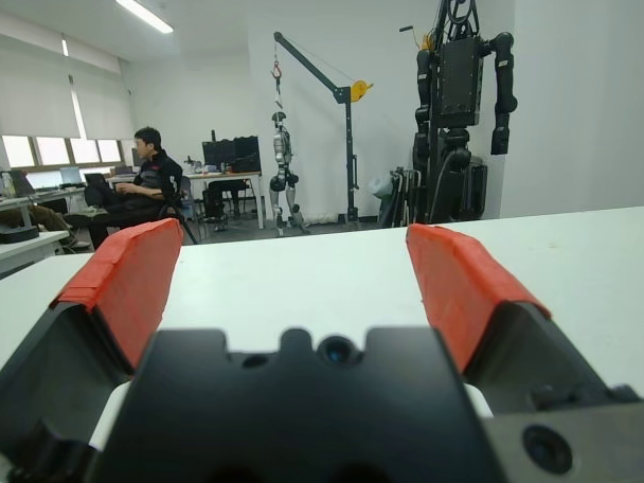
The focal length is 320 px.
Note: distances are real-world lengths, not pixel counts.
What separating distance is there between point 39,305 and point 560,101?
2.840 metres

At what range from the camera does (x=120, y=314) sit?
84 mm

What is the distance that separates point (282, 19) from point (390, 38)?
3.449ft

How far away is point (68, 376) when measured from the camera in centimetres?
6.8

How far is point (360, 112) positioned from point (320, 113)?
1.308 feet

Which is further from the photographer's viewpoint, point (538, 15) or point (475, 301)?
point (538, 15)

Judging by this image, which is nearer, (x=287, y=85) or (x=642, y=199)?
(x=642, y=199)

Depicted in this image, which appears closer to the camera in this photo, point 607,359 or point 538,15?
point 607,359

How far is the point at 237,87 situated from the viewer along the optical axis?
470.1 centimetres

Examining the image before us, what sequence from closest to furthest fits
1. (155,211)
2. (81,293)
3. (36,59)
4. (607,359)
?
1. (81,293)
2. (607,359)
3. (155,211)
4. (36,59)

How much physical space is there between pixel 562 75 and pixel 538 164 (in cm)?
55.7

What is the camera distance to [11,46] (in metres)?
3.248

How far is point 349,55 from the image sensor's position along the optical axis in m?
3.228

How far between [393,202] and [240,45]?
3.634 metres

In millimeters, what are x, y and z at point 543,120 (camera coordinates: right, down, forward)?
(1469, -802, 2274)

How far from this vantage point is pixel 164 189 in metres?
2.548

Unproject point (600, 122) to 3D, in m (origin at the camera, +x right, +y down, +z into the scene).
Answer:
(1.780, -0.762, 2.192)

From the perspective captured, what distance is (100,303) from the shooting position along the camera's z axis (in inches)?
3.02

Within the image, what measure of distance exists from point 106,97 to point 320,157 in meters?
3.646

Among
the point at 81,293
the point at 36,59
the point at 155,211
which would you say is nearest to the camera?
the point at 81,293

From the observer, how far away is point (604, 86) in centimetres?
213.0

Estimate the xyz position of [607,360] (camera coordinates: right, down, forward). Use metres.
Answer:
(0.221, 0.093, 0.256)

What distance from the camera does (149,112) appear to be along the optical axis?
16.092 ft
